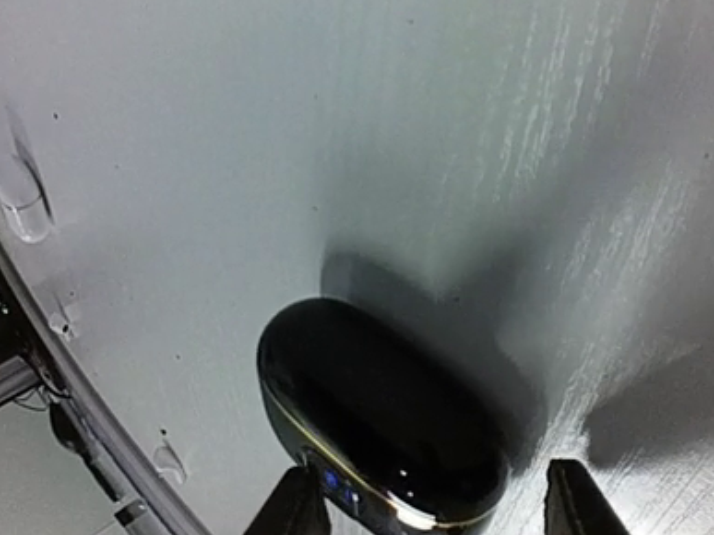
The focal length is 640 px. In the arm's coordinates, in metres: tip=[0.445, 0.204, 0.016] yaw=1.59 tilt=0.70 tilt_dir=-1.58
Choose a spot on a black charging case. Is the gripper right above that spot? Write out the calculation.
Black charging case: at (401, 445)
Spot straight below the gripper: (435, 498)
Offset right in the image: about -0.007 m
Offset up in the image: about 0.009 m
Image right, in the arm's axes = (cos(yaw), sin(yaw)) = (cos(1.59), sin(1.59)) = (-0.019, 1.000)
Image up, in the arm's axes = (-sin(yaw), cos(yaw)) = (-1.000, -0.019)
Move = offset right * image right + offset up * image up = -0.007 * (-0.019, 1.000) + 0.009 * (-1.000, -0.019) = (-0.009, -0.007) m
Target = tip + move = (0.445, 0.204) + (-0.009, -0.007) = (0.436, 0.197) m
Distance to move = sqrt((-0.009)^2 + (-0.007)^2) = 0.011 m
Lined up (within 0.02 m)? 0.011 < 0.02, so yes
